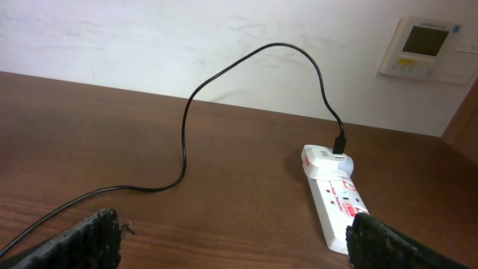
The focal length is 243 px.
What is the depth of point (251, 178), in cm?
38.5
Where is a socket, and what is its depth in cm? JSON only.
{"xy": [337, 195], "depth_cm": 33.6}
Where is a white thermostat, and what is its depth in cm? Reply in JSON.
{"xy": [419, 45], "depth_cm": 52.5}
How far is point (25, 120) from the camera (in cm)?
43.0
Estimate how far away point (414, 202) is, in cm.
39.5
